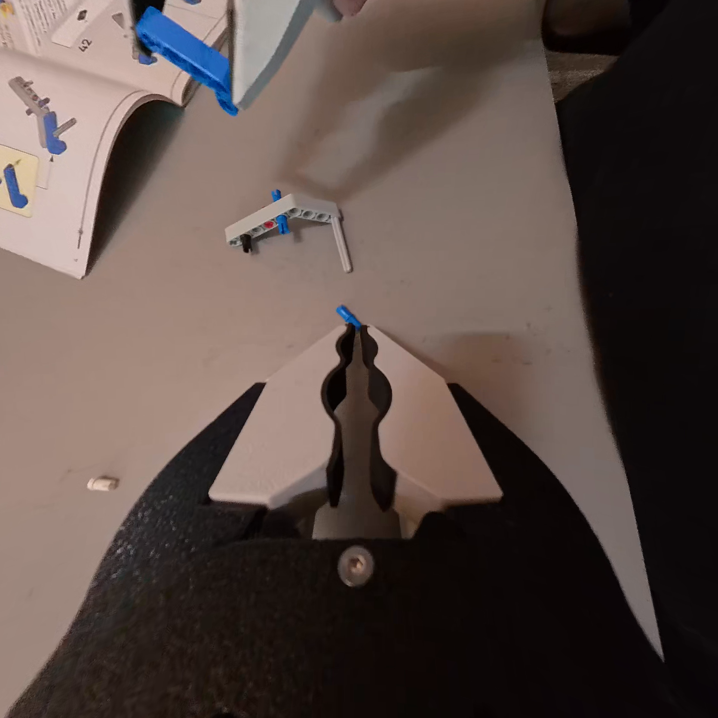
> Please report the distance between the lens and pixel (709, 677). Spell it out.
four inches
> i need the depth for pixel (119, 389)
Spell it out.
six inches
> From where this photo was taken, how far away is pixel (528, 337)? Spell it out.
six inches
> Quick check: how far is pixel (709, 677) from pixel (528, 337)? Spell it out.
six inches
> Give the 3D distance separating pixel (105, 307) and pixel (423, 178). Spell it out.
eight inches
